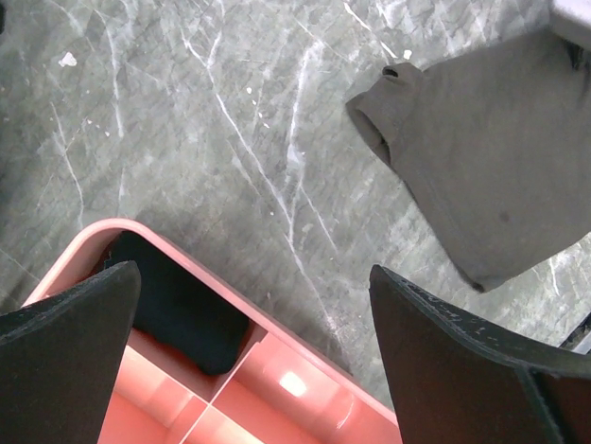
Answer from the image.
The surface at (281,251) from the surface at (88,343), distance? Give it in cm. -> Best guess: 21 centimetres.
Estimate how far from the lens the surface at (452,155) is. Give it in cm. -> Looks like 33 centimetres.
What is the depth value of the surface at (452,277)? Give it in cm. -> It's about 33 centimetres away.
Find the real distance, not the image one, between the surface at (452,155) and the surface at (326,181). Give it in cm. -> It's about 10 centimetres.
